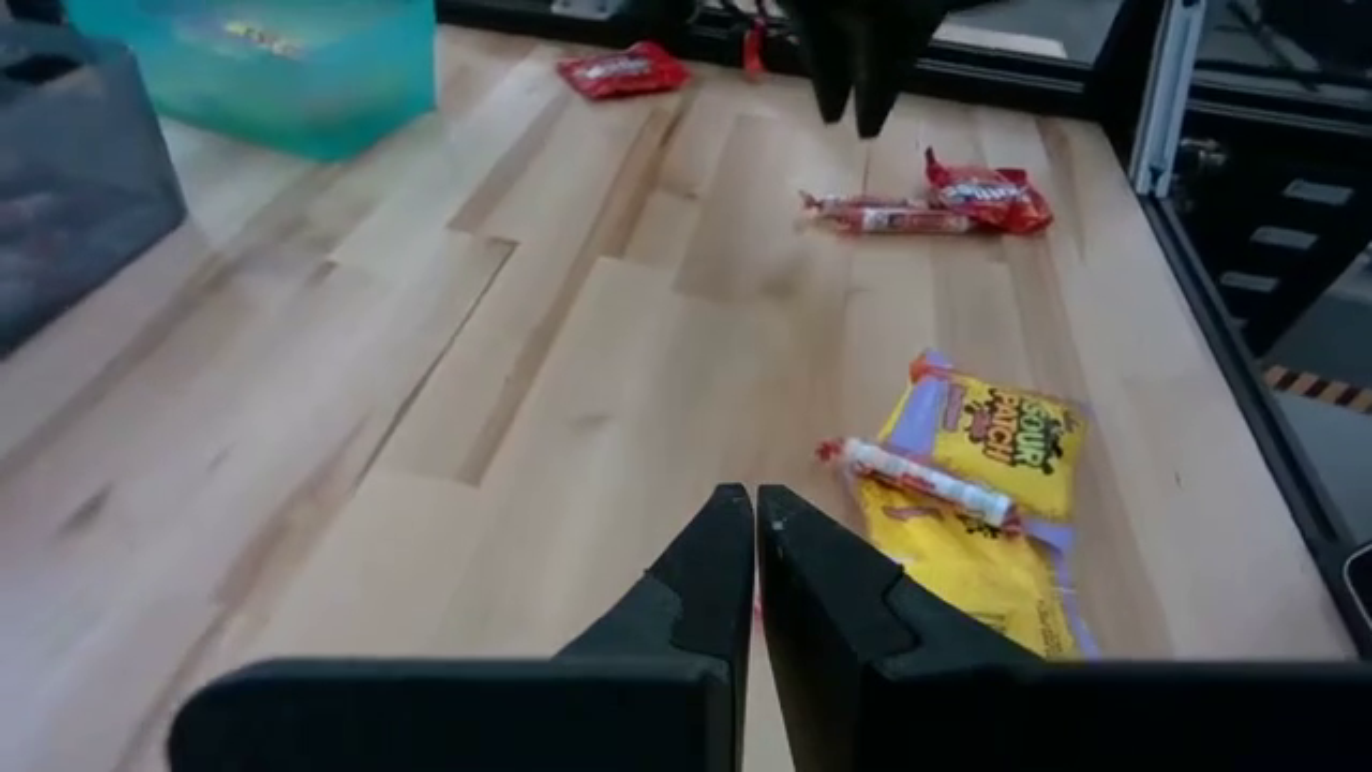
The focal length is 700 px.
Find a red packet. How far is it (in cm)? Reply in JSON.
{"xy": [635, 71], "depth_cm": 51.3}
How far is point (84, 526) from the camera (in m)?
0.238
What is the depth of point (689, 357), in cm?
31.8
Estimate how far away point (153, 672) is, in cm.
20.7
